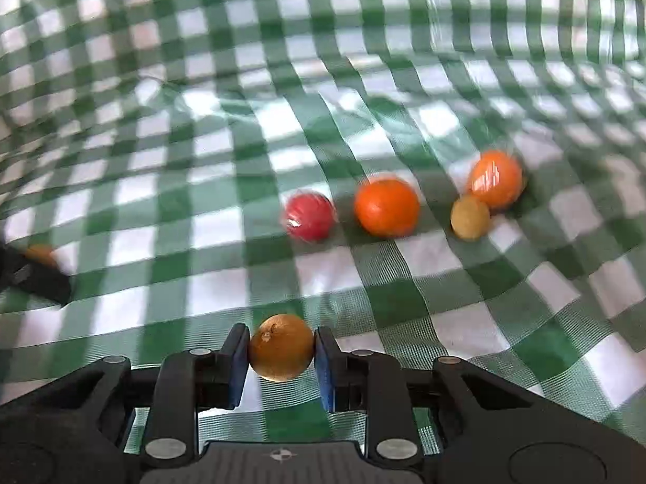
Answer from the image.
Would a depth camera at this viewpoint give the small yellow-green fruit at (470, 216) a lesser depth reading than the small orange-brown fruit at (281, 347)?
=> No.
Sliding the small yellow-green fruit at (470, 216) straight sideways out of the frame, which way is the shorter trip, left or right?
=> Right.
Scanning the image column by column from right to left, which do you reach first, the small yellow-green fruit at (470, 216) or the small orange-brown fruit at (281, 347)?
=> The small yellow-green fruit.
